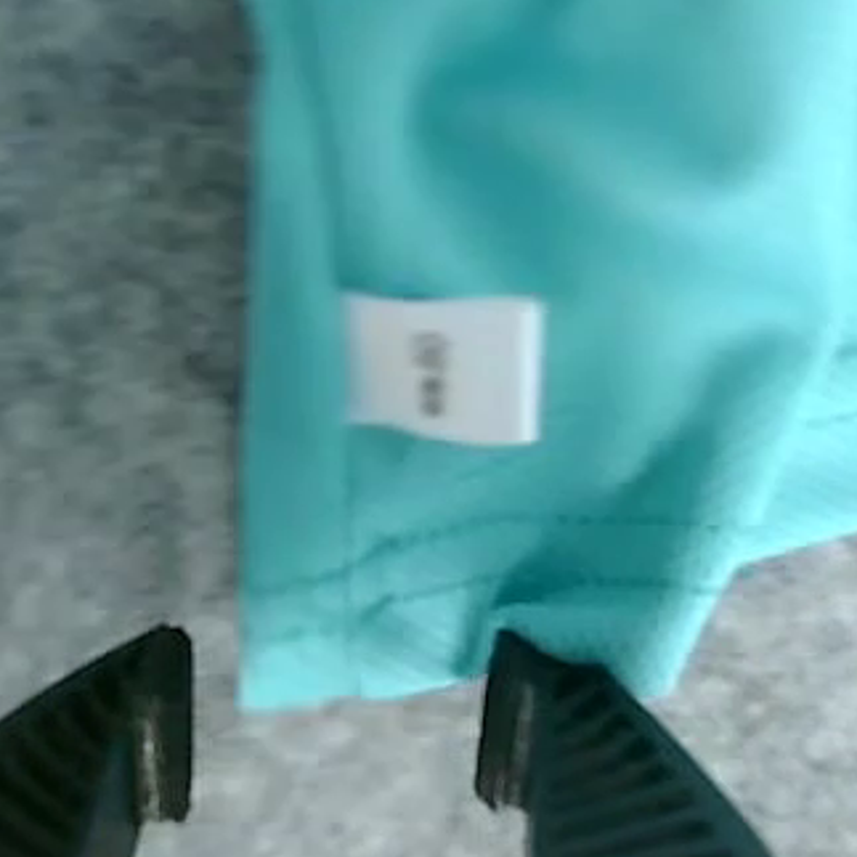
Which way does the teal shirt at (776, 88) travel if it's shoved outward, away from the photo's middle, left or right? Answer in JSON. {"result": "right"}
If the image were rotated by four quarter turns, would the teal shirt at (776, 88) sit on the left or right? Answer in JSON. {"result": "right"}
